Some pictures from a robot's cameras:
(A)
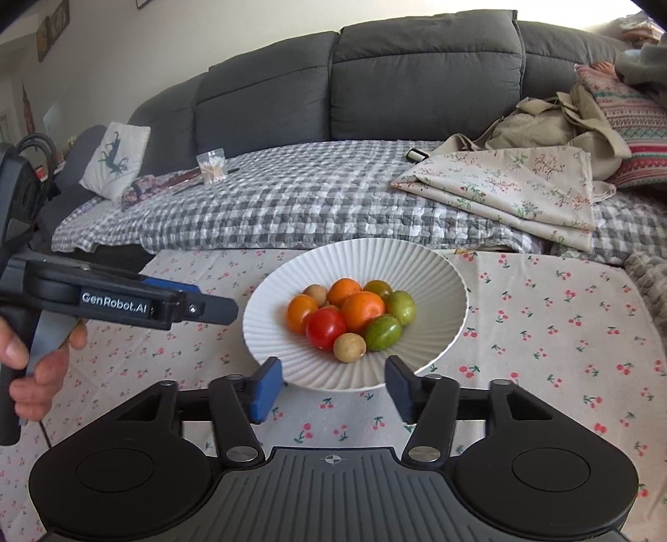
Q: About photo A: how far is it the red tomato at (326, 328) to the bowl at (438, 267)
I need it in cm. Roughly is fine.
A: 13
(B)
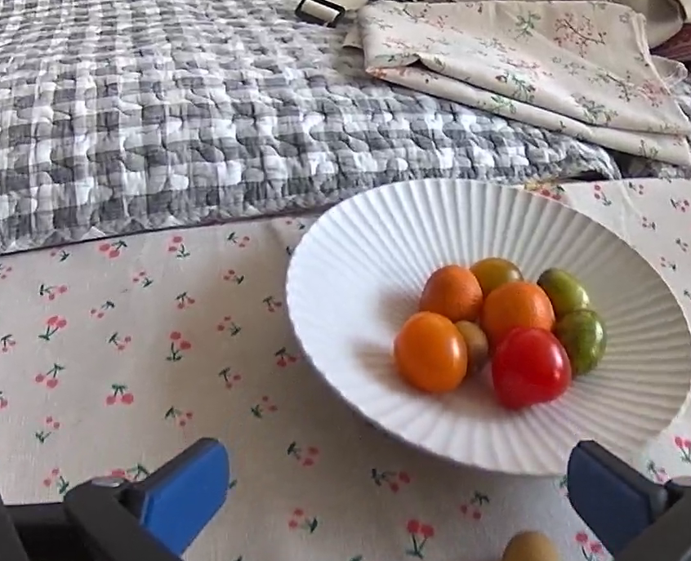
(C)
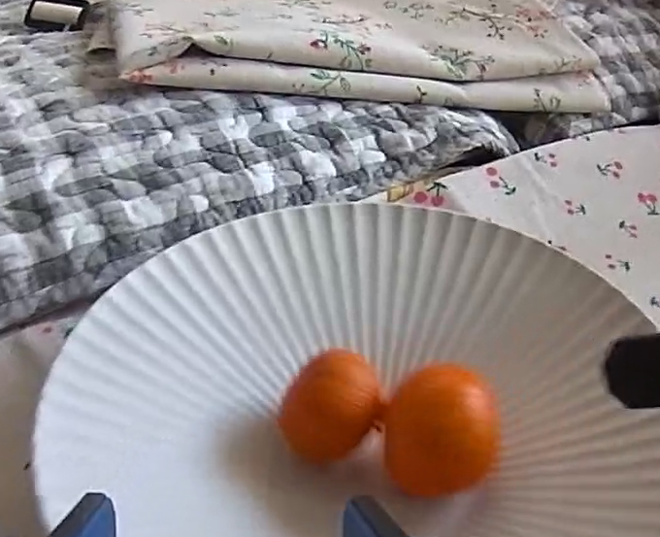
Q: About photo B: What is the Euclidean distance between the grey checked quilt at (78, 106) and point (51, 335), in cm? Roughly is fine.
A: 17
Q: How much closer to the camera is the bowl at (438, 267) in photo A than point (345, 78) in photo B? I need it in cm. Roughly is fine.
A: 15
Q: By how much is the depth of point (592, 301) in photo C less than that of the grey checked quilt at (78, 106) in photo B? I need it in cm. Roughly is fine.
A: 12
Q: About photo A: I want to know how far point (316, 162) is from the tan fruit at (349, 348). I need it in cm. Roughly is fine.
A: 53
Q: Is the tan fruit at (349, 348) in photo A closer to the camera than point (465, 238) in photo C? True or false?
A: True.
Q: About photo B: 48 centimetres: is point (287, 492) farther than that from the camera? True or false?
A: False.
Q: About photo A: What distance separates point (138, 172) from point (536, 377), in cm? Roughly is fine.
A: 152
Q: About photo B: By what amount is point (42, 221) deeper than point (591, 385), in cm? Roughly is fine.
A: 6
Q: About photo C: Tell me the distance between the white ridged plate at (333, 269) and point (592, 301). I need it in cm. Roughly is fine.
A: 10
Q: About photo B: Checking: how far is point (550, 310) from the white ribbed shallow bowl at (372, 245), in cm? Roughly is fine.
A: 11
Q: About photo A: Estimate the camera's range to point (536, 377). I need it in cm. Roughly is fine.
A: 22
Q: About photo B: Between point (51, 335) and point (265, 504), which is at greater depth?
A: point (51, 335)
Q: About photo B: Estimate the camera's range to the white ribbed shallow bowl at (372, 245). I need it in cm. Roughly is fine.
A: 34
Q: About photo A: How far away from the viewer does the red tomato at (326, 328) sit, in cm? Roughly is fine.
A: 26
